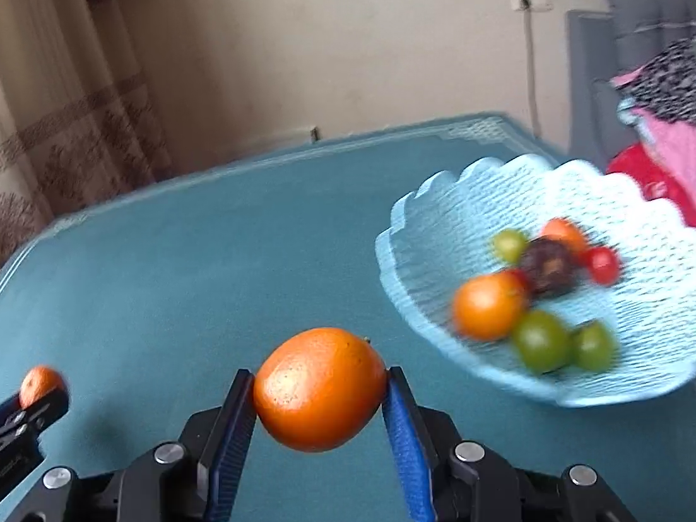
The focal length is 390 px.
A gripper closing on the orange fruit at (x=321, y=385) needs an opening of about thirty-eight millimetres.
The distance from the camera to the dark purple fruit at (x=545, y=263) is two hundred thirteen millimetres.
